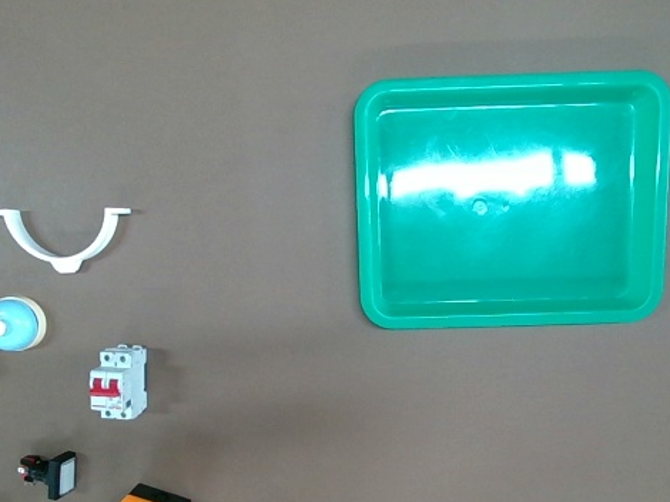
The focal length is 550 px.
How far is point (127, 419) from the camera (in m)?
0.670
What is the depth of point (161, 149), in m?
0.618
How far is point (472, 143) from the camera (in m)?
0.608
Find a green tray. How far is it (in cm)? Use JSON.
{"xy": [512, 191], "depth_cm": 61.5}
